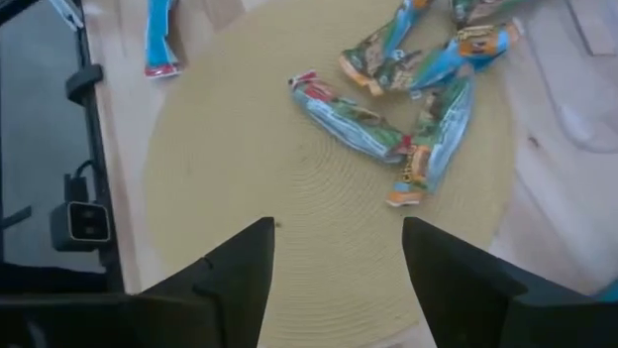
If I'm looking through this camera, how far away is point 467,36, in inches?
11
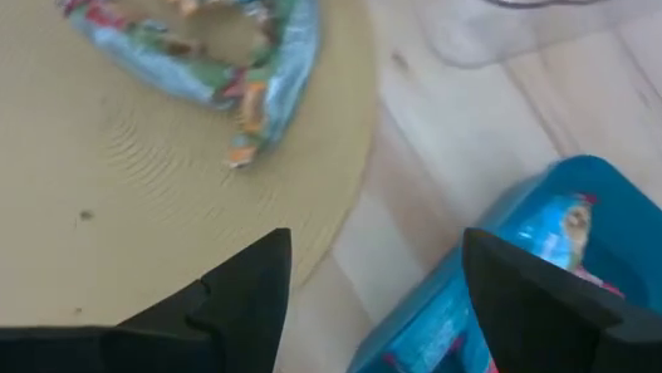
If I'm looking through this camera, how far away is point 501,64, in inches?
10
